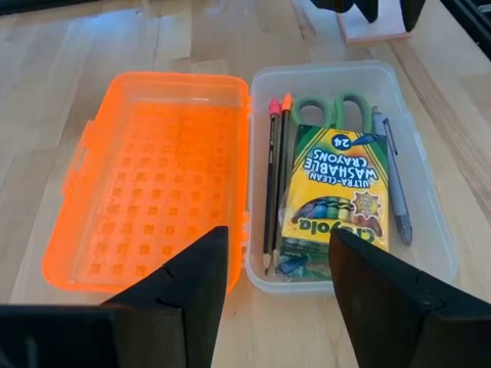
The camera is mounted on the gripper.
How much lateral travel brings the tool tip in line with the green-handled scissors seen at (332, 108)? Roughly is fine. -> Looks like 7 cm right.
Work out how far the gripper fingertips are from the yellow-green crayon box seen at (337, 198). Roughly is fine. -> I estimate 13 cm.
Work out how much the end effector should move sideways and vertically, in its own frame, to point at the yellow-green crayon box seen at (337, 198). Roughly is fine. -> Shift 5 cm right and 3 cm down.
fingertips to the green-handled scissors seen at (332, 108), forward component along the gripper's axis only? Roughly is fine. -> 23 cm.
